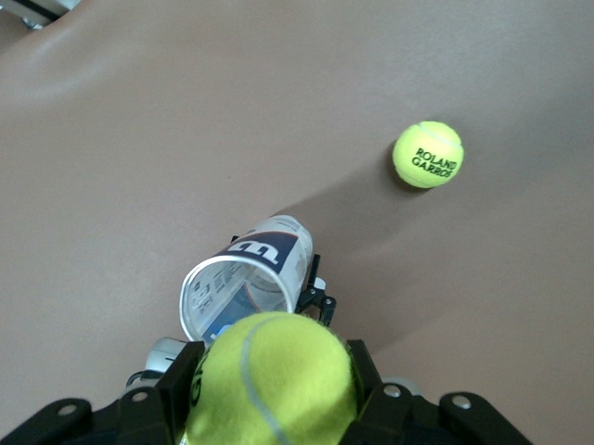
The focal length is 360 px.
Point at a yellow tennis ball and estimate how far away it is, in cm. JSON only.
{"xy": [272, 380], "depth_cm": 10.4}
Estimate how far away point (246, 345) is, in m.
0.113
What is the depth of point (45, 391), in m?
0.506
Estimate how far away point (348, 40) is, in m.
0.393
